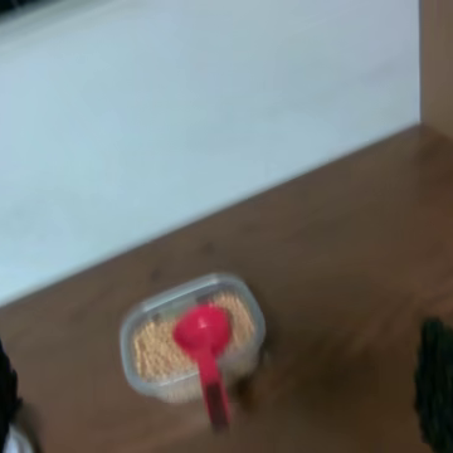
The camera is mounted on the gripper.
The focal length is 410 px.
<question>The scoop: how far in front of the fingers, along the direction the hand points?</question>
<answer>Something like 29 cm.</answer>
